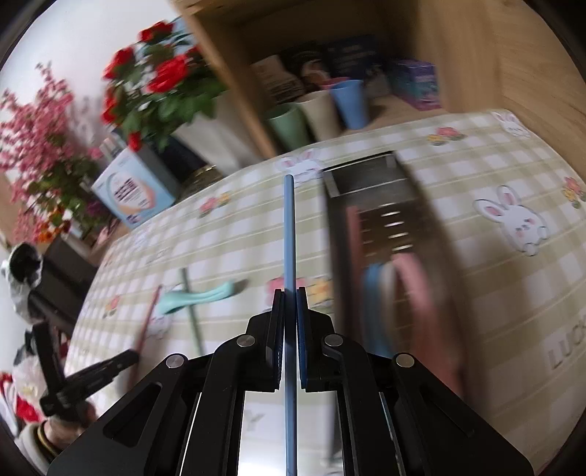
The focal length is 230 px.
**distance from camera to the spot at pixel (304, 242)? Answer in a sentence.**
The z-distance from the camera to the spot at pixel (304, 242) is 256 millimeters.

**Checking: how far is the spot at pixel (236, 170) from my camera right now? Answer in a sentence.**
The spot at pixel (236, 170) has a depth from the camera of 466 millimeters.

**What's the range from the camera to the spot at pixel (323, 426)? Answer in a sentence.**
In this image, the depth of the spot at pixel (323, 426) is roughly 127 millimeters.

